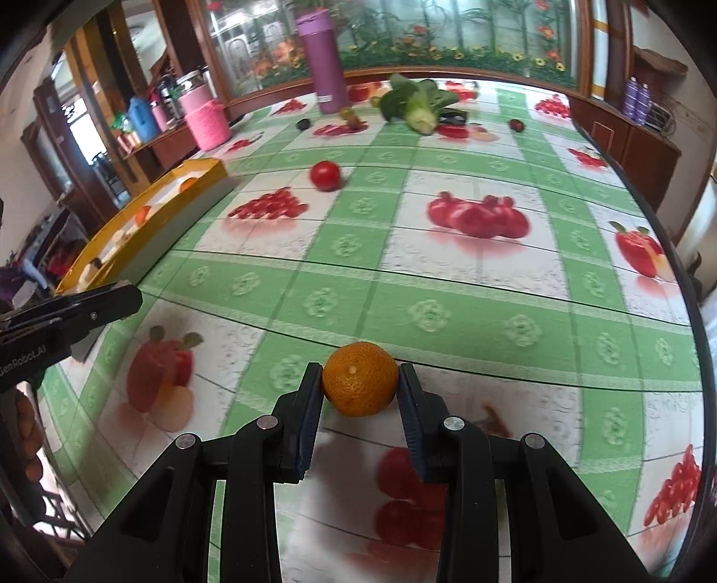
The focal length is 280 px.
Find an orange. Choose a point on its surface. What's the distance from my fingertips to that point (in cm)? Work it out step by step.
Where the fingertips would meet: pixel (358, 375), depth ≈ 12.9 cm
Orange: pixel (359, 377), depth ≈ 10.4 cm
Forward = object depth − fingertip depth = 10.4 − 12.9 = -2.5 cm
Right of the fingertips ≈ 0.0 cm
Down from the fingertips ≈ -0.6 cm
Straight-line distance = √(forward² + right² + down²) = √((-2.5)² + 0.0² + (-0.6)²) = 2.6 cm
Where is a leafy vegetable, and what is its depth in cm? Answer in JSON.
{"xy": [414, 102], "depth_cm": 29.9}
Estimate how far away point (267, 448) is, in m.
0.070
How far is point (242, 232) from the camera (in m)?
0.240
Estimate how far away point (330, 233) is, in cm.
21.5
